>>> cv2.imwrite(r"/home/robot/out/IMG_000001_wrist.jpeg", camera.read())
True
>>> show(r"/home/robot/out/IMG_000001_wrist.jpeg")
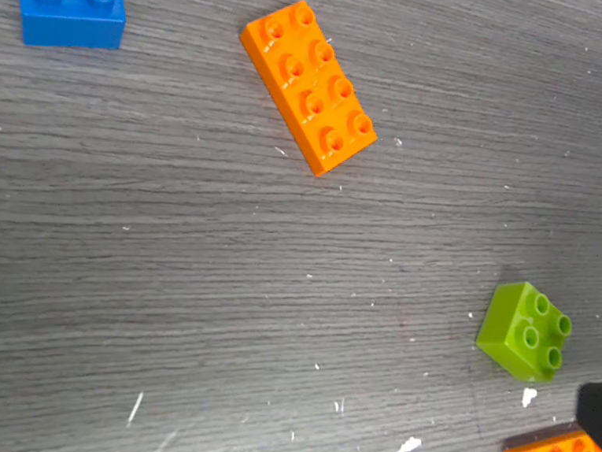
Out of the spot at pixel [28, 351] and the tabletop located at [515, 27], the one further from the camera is the tabletop located at [515, 27].
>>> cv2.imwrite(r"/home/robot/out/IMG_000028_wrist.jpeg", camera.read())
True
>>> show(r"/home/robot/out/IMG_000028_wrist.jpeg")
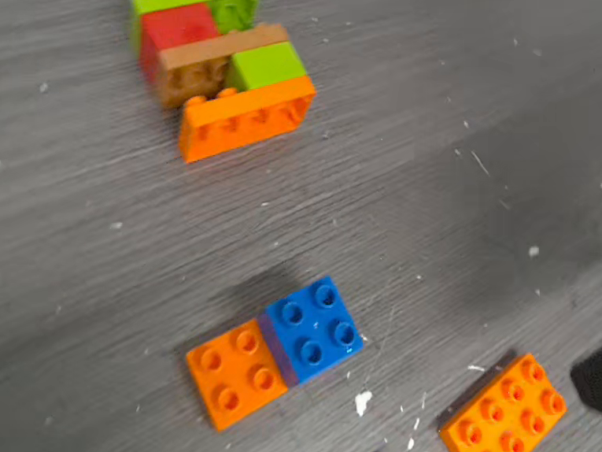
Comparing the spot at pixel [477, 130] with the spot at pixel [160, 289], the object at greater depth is the spot at pixel [477, 130].
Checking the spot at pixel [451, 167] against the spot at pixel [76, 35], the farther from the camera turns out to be the spot at pixel [451, 167].
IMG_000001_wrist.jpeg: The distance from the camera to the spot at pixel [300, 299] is 8.3 inches.
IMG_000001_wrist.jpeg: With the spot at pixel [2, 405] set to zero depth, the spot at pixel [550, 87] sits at 5.8 inches.
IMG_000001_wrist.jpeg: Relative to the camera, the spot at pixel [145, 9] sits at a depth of 8.0 inches.
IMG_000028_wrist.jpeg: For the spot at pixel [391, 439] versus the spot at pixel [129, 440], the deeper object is the spot at pixel [391, 439].
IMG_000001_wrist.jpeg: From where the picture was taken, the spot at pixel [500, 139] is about 10.9 inches away.
